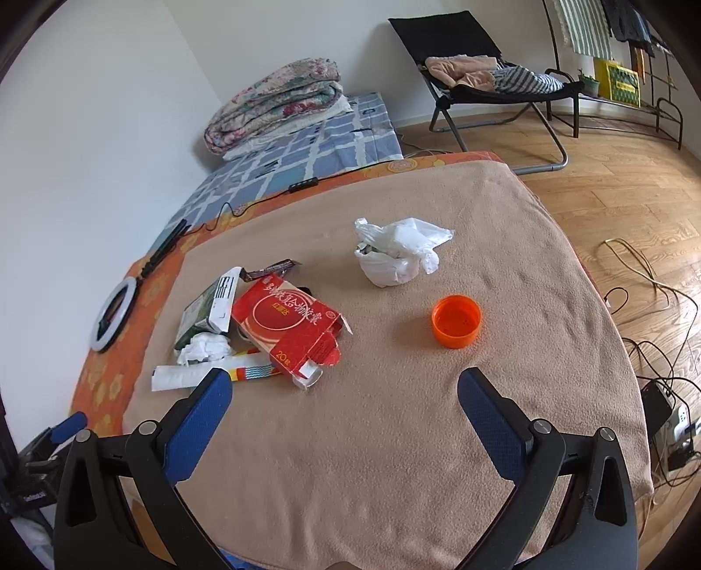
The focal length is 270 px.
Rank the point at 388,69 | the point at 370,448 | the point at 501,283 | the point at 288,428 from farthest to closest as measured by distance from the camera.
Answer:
the point at 388,69, the point at 501,283, the point at 288,428, the point at 370,448

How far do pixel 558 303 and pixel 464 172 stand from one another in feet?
0.892

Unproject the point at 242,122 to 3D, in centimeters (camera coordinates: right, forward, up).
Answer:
(-49.4, 104.3, 80.8)

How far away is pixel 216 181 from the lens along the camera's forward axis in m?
1.042

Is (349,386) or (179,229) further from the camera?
(179,229)

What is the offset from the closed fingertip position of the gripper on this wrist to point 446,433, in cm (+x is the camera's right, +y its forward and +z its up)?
(8.0, 5.4, -7.7)

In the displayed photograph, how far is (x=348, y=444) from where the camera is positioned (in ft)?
0.667

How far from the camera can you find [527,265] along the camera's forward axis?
253mm

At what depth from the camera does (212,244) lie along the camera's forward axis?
1.682ft

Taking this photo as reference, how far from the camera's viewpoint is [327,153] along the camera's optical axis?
71.4 centimetres

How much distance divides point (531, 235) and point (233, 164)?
4.180 feet

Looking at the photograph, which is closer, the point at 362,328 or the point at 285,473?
the point at 285,473

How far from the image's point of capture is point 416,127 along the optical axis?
4.666 ft

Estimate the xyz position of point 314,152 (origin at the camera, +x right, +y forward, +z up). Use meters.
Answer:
(-0.094, 0.762, 0.433)

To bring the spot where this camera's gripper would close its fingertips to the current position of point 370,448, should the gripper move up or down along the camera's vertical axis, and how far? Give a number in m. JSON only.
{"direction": "down", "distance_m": 0.093}

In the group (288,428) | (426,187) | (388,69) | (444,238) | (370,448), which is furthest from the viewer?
(388,69)

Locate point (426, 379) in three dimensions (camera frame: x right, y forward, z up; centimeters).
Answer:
(7.1, 21.9, -7.7)

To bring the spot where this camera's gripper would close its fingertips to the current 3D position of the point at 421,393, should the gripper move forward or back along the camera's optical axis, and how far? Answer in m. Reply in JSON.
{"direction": "forward", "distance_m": 0.083}

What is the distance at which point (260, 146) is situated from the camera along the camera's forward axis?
3.712 ft

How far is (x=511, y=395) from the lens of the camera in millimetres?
181

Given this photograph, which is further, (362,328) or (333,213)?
(333,213)

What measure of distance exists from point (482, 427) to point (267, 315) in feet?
0.823

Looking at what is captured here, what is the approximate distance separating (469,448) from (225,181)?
1.084 metres

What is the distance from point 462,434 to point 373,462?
0.075 m

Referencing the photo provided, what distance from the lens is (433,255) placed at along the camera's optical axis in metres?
0.262

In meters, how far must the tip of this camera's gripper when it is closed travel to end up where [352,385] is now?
0.120

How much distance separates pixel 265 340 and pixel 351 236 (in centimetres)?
18.8
